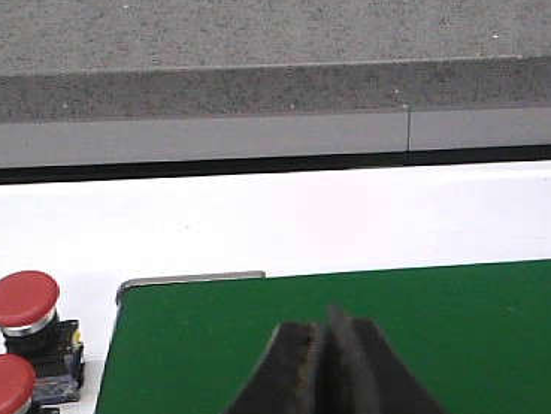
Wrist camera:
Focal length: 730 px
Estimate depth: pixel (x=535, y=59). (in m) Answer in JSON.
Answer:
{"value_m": 0.514}
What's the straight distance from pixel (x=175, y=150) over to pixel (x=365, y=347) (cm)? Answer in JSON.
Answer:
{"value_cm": 49.3}
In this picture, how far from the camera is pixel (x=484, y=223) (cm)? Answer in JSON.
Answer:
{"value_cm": 52.2}
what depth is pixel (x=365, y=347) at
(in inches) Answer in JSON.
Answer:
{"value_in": 4.1}
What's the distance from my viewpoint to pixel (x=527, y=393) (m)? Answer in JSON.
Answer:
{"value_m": 0.328}
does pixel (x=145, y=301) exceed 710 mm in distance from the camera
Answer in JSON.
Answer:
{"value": false}
